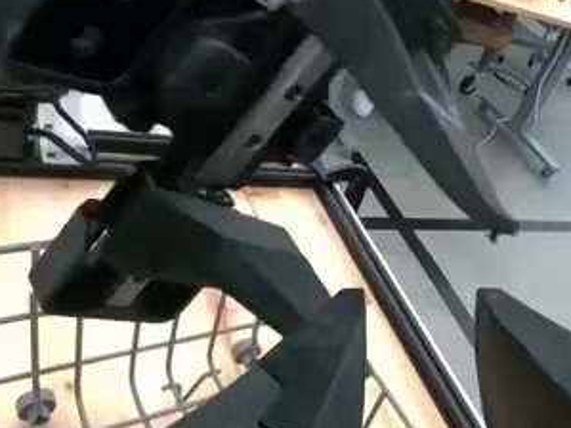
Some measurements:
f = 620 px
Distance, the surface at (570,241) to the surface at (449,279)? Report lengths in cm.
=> 79.4 centimeters or so.
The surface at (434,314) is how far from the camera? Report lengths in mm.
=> 1942 millimeters, roughly.
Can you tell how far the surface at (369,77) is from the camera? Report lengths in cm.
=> Around 15.9 centimeters.
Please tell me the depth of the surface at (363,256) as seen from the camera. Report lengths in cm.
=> I'd say 72.9 centimeters.
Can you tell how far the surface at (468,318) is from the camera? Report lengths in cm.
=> Roughly 196.6 centimeters from the viewpoint.
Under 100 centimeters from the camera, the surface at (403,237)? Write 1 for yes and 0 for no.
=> 0
